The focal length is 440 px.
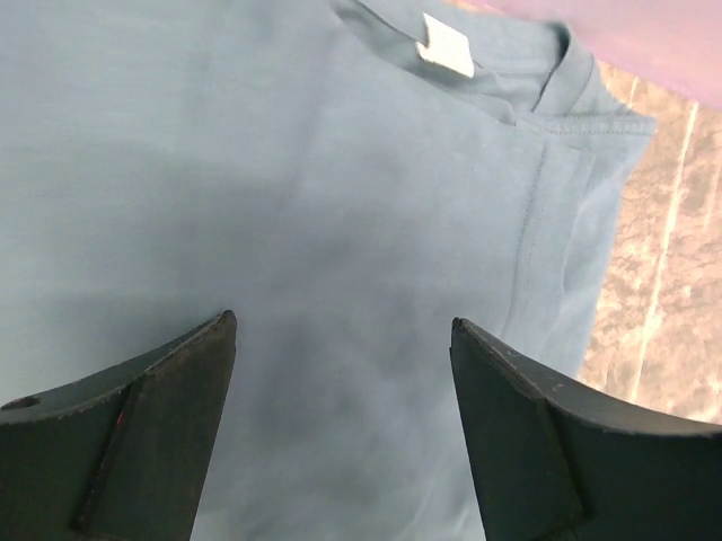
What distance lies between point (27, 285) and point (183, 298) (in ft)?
0.153

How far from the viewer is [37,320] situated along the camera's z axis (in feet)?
0.457

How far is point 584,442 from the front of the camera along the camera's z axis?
0.199ft

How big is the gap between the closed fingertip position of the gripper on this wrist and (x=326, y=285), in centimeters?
3.7

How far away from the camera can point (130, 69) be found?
5.90 inches

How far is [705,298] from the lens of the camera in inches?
12.36

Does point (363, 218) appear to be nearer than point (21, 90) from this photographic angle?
No

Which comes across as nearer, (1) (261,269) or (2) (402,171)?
(1) (261,269)

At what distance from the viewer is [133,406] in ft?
0.277

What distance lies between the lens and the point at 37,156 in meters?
0.139

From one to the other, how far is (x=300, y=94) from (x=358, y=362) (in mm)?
114

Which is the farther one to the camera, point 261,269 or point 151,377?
point 261,269

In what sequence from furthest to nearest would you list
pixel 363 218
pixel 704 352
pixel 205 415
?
pixel 704 352 → pixel 363 218 → pixel 205 415

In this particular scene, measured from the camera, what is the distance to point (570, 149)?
248 millimetres

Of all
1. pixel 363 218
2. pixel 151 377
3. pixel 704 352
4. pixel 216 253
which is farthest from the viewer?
pixel 704 352

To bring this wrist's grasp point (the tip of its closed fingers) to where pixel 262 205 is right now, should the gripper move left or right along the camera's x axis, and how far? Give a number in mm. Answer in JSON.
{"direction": "left", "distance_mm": 32}

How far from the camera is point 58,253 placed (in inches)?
5.57

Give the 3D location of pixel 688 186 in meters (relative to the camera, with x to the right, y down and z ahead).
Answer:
(0.228, -0.060, 0.302)

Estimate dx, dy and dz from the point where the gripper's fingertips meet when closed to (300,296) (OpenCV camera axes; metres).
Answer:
(-0.018, -0.008, 0.029)

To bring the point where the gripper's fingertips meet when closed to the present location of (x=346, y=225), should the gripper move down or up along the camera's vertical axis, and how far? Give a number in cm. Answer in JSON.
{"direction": "up", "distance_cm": 3.8}

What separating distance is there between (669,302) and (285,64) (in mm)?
285

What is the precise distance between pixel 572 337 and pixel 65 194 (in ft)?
0.823

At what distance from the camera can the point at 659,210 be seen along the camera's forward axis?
0.942 ft

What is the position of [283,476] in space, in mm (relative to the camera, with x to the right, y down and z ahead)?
(-30, 82, 176)

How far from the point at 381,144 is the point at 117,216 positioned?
4.29 inches

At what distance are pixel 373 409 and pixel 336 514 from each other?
0.152 ft

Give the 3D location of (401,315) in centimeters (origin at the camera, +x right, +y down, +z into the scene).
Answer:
(1.9, 1.9, 20.0)
